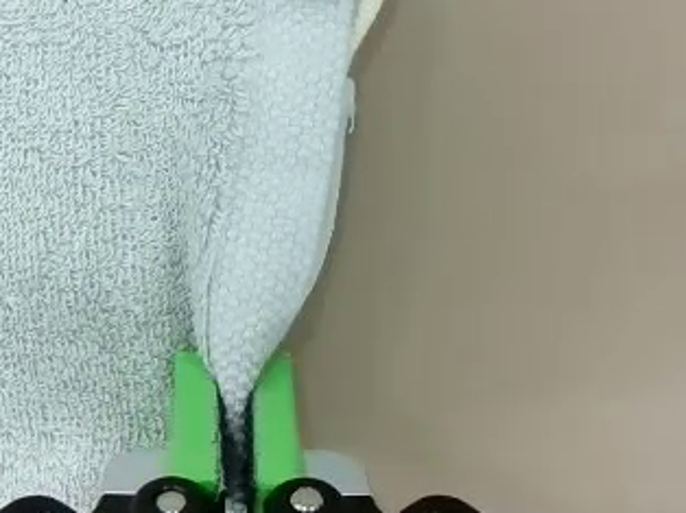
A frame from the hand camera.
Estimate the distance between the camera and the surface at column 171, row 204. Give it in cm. 14.8
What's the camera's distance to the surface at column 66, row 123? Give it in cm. 14.4
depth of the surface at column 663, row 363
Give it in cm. 17.0
